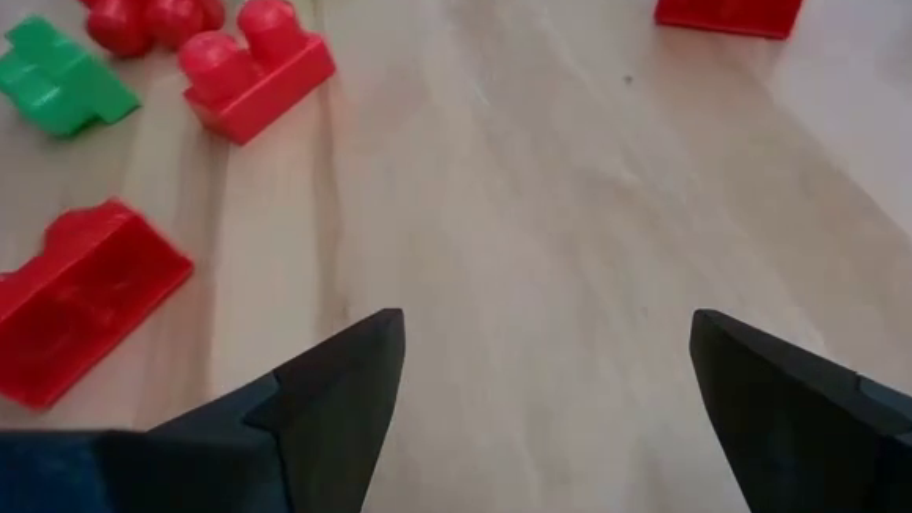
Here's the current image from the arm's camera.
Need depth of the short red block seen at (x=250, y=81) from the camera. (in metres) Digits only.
0.23
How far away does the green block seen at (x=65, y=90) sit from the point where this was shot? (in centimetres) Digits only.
23
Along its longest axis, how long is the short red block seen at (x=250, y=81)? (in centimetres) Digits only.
6
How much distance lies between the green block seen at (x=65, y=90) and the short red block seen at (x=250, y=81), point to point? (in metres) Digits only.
0.09
